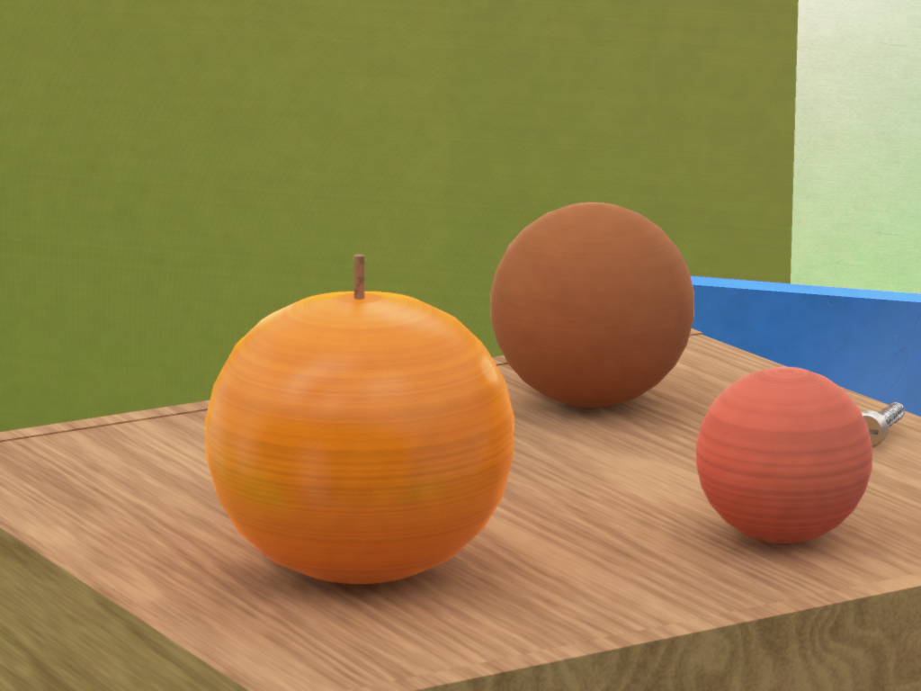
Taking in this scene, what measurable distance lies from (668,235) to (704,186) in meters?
0.088

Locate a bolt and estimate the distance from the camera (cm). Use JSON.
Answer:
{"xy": [882, 421], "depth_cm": 90.0}

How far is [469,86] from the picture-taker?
4733mm

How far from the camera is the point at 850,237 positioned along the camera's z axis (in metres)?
3.490

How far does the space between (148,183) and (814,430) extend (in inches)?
164.18

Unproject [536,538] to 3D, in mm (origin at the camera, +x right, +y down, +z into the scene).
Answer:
(19, 47, 826)

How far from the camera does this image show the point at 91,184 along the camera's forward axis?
16.265ft

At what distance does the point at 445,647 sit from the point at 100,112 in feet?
13.870

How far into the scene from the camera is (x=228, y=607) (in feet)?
2.543

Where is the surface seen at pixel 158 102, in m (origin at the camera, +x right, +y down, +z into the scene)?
(-0.437, -0.353, 4.891)

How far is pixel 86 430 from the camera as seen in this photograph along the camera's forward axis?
91.7cm

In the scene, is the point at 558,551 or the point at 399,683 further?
the point at 558,551

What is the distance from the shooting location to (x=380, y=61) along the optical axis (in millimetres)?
4767

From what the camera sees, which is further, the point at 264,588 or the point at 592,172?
the point at 592,172

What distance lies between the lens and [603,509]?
848mm

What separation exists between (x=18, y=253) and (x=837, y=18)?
1907 mm

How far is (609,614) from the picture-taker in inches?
30.35

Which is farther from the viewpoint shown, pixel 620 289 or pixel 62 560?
pixel 620 289
